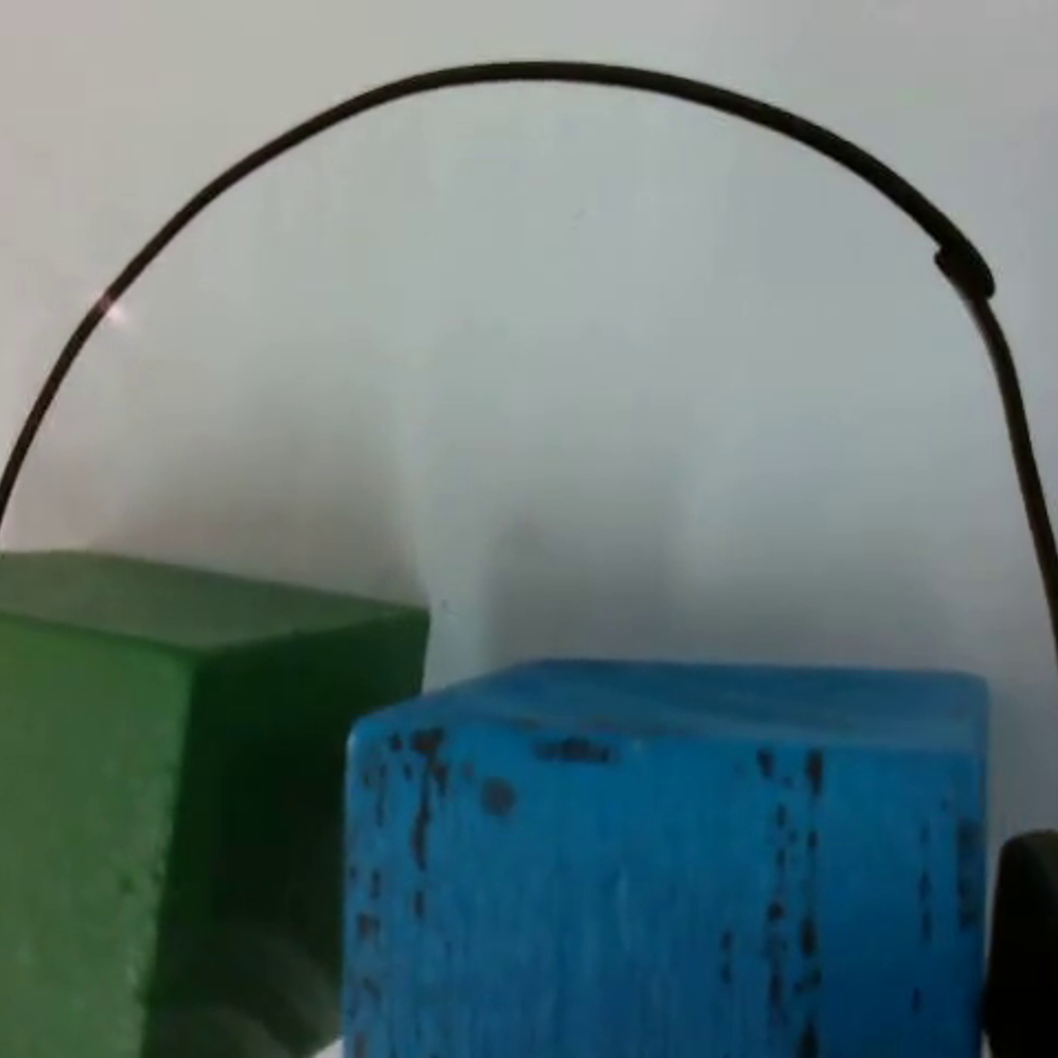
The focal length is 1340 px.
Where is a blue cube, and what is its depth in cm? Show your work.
Pixel: (611, 858)
Opposite edges: (347, 859), (984, 859)
Size in pixels = 984 - 347 = 637 px
True size ≈ 4.8 cm
Distance = focal length * true size / size in pixels = 1340 * 4.8 / 637 = 10.1 cm
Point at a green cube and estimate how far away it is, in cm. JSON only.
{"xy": [111, 732], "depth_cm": 11.6}
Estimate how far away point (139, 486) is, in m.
0.17
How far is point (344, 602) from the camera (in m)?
0.15
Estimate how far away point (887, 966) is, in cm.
9.4
